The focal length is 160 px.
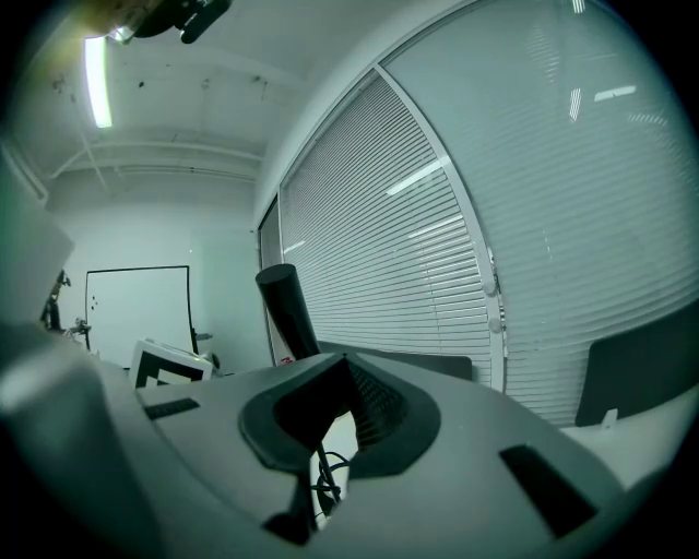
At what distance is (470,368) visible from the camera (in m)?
0.345

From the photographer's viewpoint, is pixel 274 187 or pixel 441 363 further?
pixel 274 187

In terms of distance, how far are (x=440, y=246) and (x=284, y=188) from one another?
1.408 m

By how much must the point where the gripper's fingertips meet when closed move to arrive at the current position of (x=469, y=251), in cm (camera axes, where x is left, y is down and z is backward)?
(-32.7, -12.1, -28.0)

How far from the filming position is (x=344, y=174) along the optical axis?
2.415ft

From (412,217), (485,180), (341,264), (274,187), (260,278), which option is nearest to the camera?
(260,278)

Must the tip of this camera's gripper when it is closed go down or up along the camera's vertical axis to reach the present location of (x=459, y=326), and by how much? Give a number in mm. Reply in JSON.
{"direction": "down", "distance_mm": 89}

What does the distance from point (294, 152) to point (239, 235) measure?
54.08 inches

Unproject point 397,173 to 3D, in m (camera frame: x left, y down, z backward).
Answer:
(-0.170, -0.378, -0.531)

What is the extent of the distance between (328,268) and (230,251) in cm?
171.7

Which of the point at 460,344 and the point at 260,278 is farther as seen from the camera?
the point at 460,344

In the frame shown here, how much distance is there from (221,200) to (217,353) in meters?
1.997

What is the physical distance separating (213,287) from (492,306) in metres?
2.340

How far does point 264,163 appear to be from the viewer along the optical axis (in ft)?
5.861

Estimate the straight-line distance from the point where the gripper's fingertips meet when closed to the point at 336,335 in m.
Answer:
0.764

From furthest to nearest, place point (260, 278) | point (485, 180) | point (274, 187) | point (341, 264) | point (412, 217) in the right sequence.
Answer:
point (274, 187), point (341, 264), point (412, 217), point (485, 180), point (260, 278)

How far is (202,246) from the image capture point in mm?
1617

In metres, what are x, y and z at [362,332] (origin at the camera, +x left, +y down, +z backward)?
(-0.052, 0.242, -0.695)

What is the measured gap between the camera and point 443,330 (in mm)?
443

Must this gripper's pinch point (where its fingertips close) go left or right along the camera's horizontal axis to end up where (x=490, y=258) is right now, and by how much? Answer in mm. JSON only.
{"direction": "right", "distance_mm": 364}

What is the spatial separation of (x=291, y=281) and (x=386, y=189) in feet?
1.848

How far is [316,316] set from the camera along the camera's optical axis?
3.162 ft

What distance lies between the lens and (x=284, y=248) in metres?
1.286

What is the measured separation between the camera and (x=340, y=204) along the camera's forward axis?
0.767 metres

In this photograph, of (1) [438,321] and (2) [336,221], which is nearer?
(1) [438,321]

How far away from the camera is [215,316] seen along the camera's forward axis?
5.114 ft

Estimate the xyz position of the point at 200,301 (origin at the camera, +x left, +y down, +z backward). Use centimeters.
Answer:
(170.5, 28.5, -148.9)
